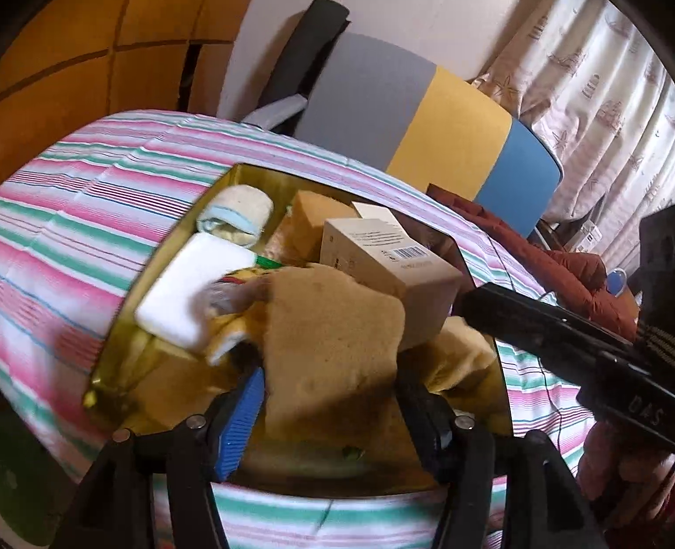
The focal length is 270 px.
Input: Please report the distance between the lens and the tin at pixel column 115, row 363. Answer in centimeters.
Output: Its depth is about 12 centimeters.
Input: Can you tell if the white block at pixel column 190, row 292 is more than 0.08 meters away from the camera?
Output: yes
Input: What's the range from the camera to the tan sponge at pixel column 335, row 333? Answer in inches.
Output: It's roughly 5 inches from the lens.
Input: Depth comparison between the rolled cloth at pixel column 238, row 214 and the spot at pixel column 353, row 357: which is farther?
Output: The rolled cloth at pixel column 238, row 214, I'd say.
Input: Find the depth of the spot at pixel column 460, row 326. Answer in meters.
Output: That's 0.19 meters.
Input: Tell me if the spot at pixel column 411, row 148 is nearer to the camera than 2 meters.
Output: yes
